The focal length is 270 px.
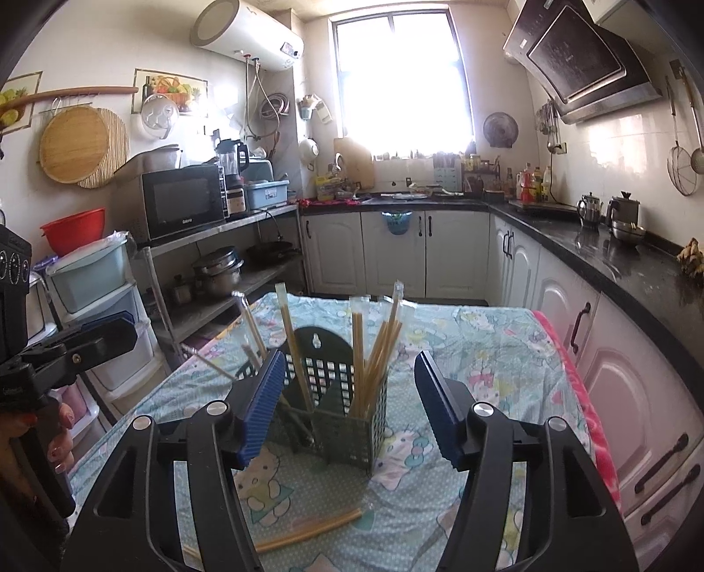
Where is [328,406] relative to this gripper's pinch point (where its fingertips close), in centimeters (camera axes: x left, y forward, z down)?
(2.5, 15.6, 9.6)

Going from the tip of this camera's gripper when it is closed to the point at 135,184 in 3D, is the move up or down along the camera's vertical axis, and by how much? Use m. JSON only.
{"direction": "up", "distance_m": 0.426}

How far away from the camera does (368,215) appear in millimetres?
1663

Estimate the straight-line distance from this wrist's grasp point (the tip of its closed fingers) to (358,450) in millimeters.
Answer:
200

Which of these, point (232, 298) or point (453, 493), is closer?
point (453, 493)

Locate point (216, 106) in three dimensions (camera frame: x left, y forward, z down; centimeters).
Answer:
(88.4, 132.3, -120.9)

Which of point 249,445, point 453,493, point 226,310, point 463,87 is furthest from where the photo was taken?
point 463,87

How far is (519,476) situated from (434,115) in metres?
2.330

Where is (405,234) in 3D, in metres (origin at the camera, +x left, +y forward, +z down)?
(-0.347, 1.643, -0.341)

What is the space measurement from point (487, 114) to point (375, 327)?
2027mm

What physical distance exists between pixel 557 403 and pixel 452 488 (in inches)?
8.65

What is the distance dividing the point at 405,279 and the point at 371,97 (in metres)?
1.592

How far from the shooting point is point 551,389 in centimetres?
32.7

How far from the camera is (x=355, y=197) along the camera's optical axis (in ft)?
6.067

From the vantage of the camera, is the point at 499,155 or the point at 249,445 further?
the point at 499,155

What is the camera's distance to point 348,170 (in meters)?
2.067

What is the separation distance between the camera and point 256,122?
1696 millimetres

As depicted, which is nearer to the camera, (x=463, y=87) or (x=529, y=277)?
(x=529, y=277)

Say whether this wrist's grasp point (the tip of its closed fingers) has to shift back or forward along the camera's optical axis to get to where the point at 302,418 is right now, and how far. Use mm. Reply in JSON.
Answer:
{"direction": "forward", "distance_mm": 141}

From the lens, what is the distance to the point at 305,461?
0.295 metres

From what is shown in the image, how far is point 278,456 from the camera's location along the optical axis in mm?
301

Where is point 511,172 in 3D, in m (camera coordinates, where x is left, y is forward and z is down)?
(-1.216, 1.636, -0.880)

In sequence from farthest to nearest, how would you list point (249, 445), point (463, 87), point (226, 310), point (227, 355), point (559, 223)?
point (463, 87) → point (226, 310) → point (559, 223) → point (227, 355) → point (249, 445)

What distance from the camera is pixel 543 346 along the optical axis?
431 millimetres

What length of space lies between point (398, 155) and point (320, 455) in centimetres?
218.0

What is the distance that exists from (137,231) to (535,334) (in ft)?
4.191

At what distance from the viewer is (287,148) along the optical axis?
186.9 centimetres
